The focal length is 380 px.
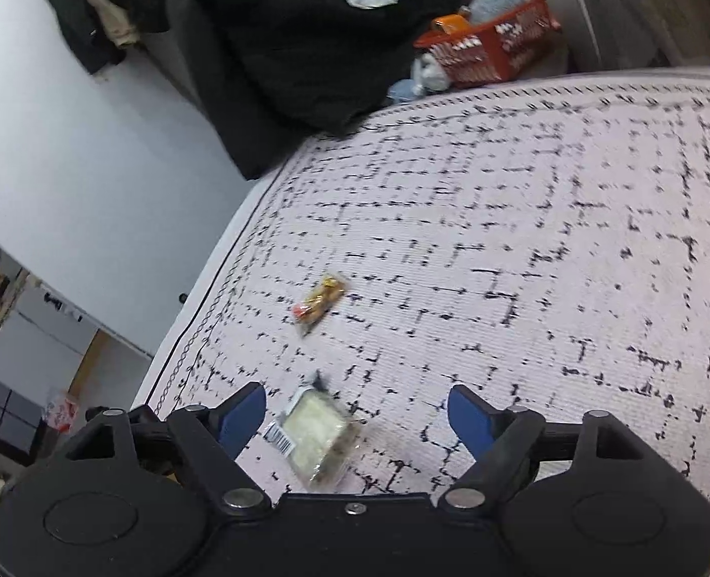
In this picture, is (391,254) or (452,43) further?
(452,43)

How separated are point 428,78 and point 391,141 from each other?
0.411 feet

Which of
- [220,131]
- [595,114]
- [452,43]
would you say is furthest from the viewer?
[220,131]

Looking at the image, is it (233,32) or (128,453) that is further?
(233,32)

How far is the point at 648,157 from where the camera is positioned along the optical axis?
0.194 m

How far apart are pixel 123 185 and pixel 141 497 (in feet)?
4.655

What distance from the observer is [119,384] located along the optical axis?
156.8 centimetres

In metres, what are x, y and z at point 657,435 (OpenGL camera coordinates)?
(0.141, -0.067, -0.123)

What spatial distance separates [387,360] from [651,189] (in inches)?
8.53

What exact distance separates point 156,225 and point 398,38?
1.140m

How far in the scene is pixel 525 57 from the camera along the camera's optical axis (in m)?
0.358

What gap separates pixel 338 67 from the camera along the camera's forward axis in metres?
0.447

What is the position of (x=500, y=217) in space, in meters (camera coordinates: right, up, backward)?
(0.105, 0.052, -0.256)

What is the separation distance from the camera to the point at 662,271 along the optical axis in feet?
0.520

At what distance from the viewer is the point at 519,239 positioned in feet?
0.773

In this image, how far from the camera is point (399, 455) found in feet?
0.661

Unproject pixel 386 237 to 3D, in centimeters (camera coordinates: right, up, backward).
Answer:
(2.7, 4.3, -31.9)

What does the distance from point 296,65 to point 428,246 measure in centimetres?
32.9

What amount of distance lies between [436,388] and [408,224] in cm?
14.9

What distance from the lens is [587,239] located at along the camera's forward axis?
7.86 inches

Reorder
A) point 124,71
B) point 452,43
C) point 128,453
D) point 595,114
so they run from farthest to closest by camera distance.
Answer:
1. point 124,71
2. point 452,43
3. point 595,114
4. point 128,453

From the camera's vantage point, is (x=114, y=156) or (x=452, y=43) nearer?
(x=452, y=43)

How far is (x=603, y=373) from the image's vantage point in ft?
0.508
